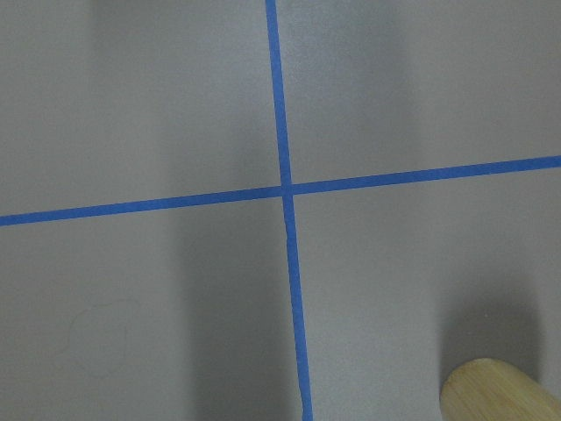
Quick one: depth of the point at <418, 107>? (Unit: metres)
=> 0.369
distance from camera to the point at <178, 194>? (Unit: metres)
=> 0.391
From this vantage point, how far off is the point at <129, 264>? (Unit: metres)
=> 0.393
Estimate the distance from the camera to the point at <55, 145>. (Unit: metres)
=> 0.408
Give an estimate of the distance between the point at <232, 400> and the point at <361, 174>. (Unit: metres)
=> 0.240
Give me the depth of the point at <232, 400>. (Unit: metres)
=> 0.374
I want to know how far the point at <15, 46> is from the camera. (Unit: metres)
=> 0.420
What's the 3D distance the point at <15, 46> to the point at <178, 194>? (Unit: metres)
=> 0.238
